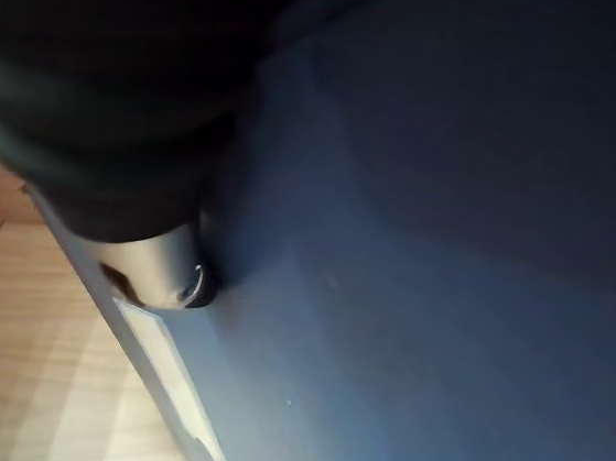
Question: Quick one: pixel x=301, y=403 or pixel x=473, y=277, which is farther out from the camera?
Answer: pixel x=301, y=403

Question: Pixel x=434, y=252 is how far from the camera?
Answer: ~6.4 cm

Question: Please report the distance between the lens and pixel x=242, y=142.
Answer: ~7.9 cm

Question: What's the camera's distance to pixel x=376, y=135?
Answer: ~6.1 cm

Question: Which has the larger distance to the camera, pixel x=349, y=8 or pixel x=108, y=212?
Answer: pixel x=108, y=212

